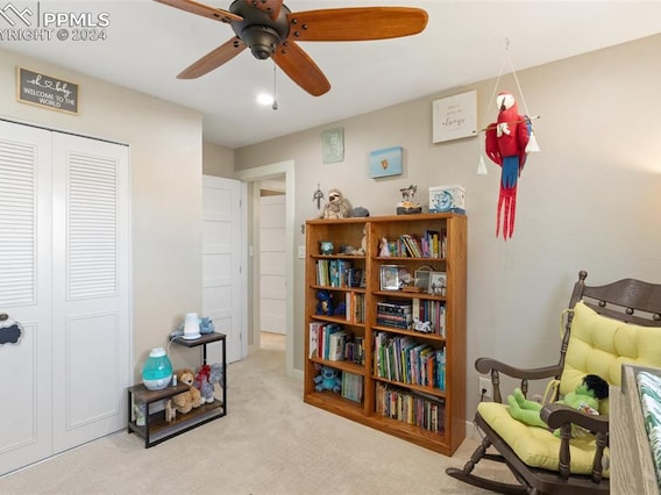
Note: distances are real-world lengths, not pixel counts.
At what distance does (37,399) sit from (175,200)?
1.56m

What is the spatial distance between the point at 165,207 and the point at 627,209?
3070 mm

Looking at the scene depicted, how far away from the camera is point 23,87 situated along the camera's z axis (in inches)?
81.2

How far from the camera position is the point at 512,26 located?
5.71 ft

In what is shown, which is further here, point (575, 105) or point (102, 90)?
point (102, 90)

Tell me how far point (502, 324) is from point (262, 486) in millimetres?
1757

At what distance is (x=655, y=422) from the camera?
1.82 feet

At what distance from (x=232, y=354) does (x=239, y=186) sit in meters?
1.92

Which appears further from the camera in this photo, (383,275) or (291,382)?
(291,382)

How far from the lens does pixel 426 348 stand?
2470 millimetres

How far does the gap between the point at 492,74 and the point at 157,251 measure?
107 inches

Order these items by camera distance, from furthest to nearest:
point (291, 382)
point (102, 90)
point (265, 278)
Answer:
1. point (265, 278)
2. point (291, 382)
3. point (102, 90)

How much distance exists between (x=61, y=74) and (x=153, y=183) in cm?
83

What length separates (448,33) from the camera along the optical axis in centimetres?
180

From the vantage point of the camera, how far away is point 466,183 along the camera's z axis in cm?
240

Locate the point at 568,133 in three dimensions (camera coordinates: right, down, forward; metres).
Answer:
(1.44, -0.69, 2.04)

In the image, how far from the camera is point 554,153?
208cm

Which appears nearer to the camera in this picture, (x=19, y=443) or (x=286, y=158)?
(x=19, y=443)

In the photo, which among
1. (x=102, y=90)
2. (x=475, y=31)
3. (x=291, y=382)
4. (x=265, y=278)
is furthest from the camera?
(x=265, y=278)

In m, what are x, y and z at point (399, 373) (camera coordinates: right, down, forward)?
(0.50, 0.91, 2.45)

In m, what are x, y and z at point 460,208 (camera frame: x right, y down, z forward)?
(0.88, -0.27, 2.31)

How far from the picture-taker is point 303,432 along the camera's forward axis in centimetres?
242

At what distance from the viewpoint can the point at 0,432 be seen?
1984mm
